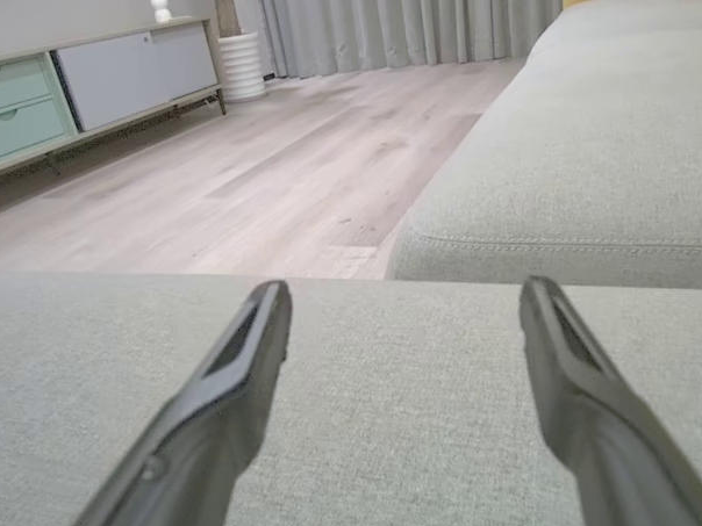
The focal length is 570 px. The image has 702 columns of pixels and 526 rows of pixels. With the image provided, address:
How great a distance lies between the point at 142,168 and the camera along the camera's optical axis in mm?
2331

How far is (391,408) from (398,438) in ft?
0.065

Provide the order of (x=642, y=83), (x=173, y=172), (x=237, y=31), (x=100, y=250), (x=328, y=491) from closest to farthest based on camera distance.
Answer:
(x=328, y=491) → (x=642, y=83) → (x=100, y=250) → (x=173, y=172) → (x=237, y=31)

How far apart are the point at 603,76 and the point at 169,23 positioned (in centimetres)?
230.8

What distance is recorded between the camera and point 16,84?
206.0 cm

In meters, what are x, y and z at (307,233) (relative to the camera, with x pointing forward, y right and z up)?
(1.455, -0.107, 0.073)

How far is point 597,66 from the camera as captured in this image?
0.959 m

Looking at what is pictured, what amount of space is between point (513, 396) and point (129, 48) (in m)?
2.618

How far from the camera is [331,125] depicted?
246.7 centimetres

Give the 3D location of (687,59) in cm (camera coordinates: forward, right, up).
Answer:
(90.5, 56.3, 34.1)

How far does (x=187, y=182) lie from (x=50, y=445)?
6.076ft

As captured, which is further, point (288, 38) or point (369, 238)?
point (288, 38)

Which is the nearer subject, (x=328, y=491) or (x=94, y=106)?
(x=328, y=491)

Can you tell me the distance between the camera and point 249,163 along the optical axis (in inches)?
84.31

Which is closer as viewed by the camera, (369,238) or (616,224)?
(616,224)

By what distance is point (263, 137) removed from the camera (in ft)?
8.070

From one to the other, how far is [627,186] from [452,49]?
127.77 inches

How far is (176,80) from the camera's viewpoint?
2.725 metres

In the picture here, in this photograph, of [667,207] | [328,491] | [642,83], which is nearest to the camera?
[328,491]

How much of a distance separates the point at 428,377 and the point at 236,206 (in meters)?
1.515

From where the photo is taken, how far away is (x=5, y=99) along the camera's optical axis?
2.027 m

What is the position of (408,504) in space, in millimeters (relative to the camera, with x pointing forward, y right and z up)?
(208, 21, -87)

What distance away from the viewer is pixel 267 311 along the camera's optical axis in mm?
100
